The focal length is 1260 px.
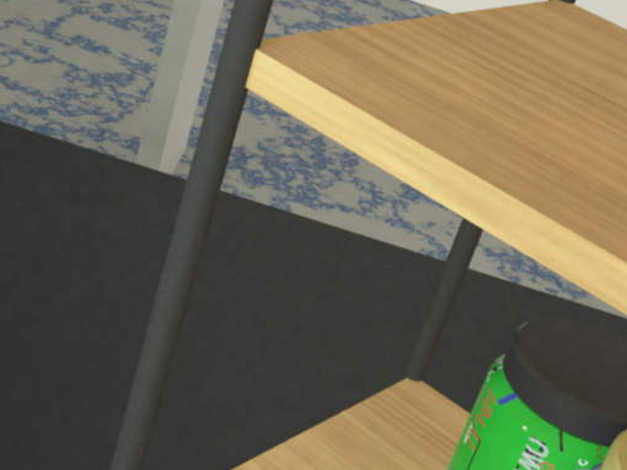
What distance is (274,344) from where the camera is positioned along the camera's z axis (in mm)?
1057

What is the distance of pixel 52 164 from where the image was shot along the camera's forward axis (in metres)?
1.226

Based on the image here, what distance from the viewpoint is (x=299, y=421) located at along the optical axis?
38.21 inches

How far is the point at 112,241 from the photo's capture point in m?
1.129

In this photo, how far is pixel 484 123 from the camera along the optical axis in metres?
0.392

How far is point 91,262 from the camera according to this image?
1.088 m

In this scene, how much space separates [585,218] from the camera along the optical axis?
1.142 ft

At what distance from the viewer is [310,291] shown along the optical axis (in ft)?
3.782
